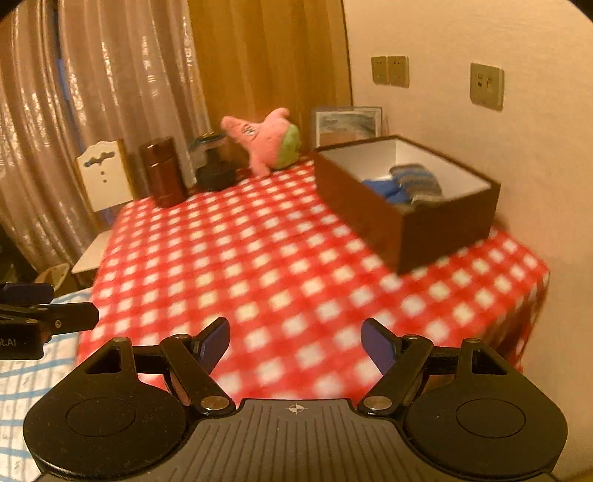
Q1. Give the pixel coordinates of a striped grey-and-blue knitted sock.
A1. column 417, row 182

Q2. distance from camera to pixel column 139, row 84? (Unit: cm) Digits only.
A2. 119.0

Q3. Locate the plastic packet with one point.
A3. Can't see any plastic packet

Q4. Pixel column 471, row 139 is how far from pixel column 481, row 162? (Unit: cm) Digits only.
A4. 5.5

